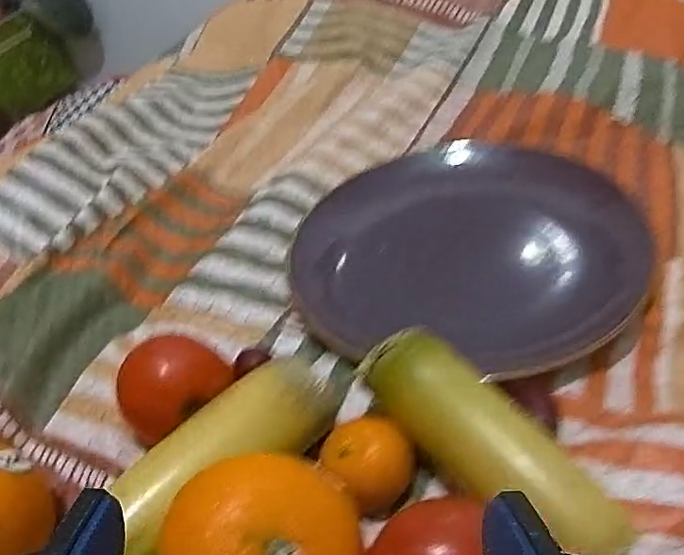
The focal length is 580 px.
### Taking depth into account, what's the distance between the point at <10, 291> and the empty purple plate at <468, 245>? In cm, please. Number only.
27.2

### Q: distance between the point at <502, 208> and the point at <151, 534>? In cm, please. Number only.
24.9

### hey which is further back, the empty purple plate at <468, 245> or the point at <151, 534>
empty purple plate at <468, 245>

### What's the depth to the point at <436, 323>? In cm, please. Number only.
26.7

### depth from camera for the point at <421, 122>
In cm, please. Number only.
42.3

